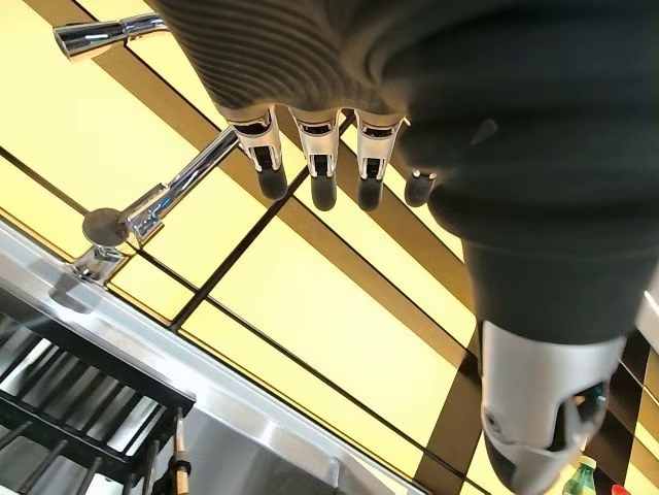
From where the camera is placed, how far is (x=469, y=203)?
0.061 m

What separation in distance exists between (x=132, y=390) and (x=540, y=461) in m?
0.405

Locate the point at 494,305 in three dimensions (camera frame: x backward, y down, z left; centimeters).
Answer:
(-7.0, 0.9, -3.4)

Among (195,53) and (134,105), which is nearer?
(195,53)

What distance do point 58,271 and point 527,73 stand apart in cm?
49.0

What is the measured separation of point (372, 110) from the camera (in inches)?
3.10

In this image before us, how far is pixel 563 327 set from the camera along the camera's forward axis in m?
0.064

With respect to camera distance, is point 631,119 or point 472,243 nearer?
point 631,119

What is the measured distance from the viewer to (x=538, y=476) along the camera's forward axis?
87mm

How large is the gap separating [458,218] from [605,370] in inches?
1.85

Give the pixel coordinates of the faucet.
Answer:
(154, 202)

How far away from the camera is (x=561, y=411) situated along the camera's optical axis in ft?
0.245

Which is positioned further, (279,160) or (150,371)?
(150,371)

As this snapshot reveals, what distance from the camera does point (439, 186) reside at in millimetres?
66

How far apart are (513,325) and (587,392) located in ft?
0.086

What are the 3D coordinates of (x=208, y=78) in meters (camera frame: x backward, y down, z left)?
(-0.079, -0.046, 0.031)

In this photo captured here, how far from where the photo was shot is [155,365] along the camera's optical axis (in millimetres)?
417

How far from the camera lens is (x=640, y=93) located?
42 mm
